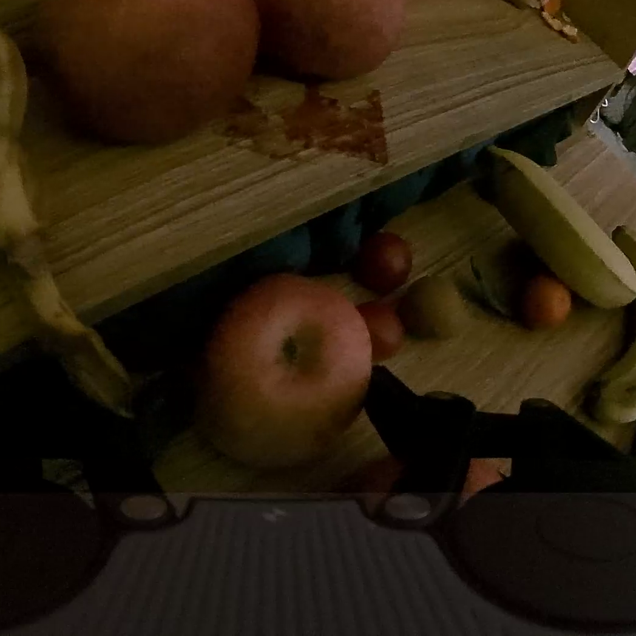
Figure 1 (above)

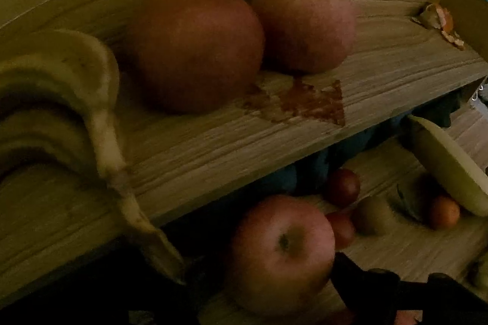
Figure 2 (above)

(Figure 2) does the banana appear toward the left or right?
right

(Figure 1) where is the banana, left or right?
right

